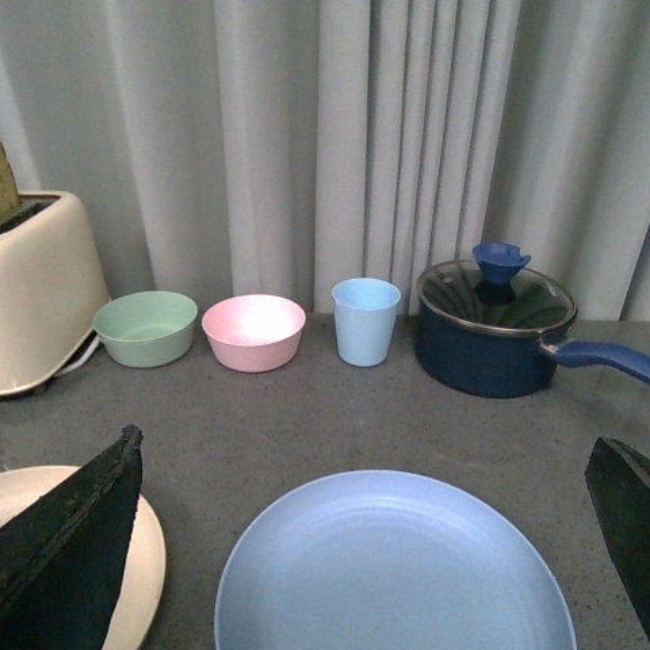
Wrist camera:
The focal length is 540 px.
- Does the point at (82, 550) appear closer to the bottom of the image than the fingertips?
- yes
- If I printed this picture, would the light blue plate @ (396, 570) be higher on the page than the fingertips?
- no
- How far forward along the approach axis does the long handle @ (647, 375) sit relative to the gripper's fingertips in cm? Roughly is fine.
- 30cm
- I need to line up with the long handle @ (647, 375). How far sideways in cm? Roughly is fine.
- right 27cm
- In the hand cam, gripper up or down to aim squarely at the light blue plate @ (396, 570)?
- down
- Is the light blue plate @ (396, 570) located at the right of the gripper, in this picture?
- yes
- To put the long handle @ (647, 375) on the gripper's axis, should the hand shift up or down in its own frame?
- down
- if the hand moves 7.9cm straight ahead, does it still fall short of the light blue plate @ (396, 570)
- yes
